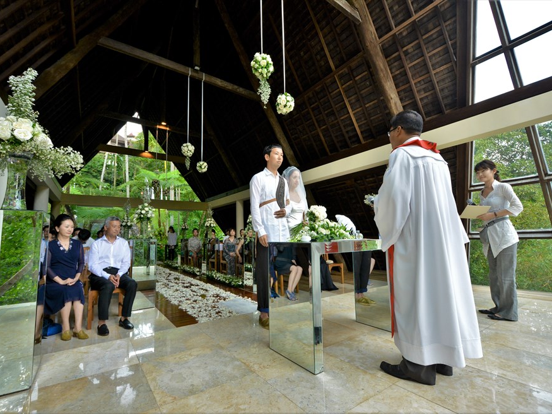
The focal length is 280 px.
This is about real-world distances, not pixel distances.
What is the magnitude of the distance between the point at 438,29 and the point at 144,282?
6583 mm

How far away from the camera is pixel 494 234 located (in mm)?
3147

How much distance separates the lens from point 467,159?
5.68 meters

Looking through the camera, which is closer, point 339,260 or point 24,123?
point 24,123

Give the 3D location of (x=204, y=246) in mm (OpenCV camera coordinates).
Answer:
(-2237, 1232, 8616)

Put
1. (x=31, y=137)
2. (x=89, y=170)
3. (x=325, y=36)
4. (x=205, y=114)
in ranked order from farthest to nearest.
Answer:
1. (x=89, y=170)
2. (x=205, y=114)
3. (x=325, y=36)
4. (x=31, y=137)

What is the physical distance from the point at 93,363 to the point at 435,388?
243cm

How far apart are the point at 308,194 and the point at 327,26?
4.51 meters

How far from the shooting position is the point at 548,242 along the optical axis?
202 inches

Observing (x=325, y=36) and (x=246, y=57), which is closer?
(x=325, y=36)

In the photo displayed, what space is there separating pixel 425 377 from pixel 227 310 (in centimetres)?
262

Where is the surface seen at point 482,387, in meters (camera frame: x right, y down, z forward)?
(1.24, 1.09, 1.67)

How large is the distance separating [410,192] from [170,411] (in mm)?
1900

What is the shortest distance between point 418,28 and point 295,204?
14.5ft

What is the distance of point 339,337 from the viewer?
102 inches

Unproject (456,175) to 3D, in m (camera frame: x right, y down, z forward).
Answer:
(3.83, -0.66, 5.92)

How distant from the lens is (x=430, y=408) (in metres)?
1.48

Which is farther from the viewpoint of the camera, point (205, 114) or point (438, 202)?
point (205, 114)

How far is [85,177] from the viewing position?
58.0 ft

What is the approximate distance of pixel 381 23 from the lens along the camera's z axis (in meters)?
5.42

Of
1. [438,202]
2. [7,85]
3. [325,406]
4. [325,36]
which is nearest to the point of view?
[325,406]

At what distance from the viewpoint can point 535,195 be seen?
515 centimetres

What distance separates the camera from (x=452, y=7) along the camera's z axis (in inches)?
182
